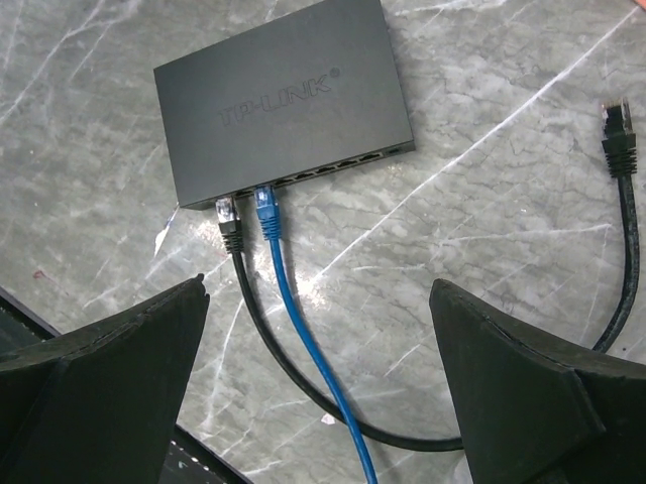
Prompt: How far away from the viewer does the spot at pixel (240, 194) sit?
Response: about 10.6 inches

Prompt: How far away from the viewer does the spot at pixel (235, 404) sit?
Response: about 11.2 inches

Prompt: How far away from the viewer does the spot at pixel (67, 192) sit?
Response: about 12.7 inches

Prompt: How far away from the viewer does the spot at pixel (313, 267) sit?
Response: about 10.6 inches

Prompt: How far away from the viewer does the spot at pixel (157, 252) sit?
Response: about 11.8 inches

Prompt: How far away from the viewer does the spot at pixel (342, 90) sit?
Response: about 9.4 inches

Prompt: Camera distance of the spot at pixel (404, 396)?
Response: about 10.0 inches

